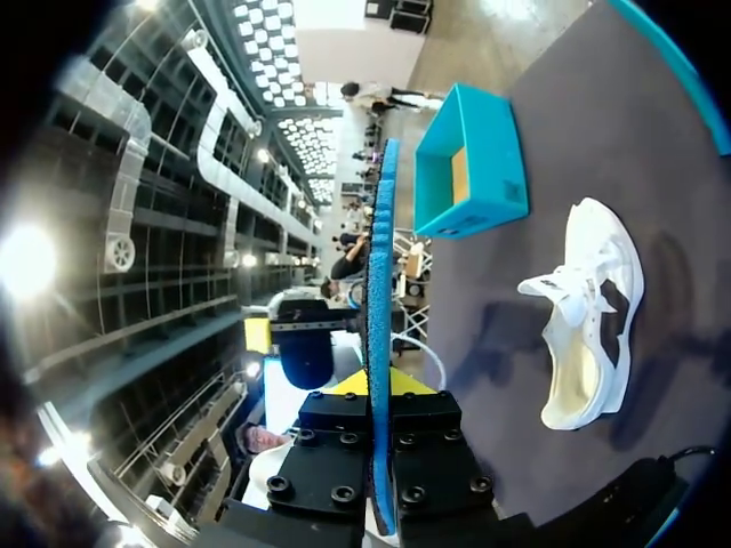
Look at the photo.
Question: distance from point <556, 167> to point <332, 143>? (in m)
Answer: 7.52

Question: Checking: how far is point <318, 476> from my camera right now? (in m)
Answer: 0.04

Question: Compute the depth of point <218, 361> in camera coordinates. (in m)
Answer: 5.19

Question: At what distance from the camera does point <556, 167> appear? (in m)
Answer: 0.30

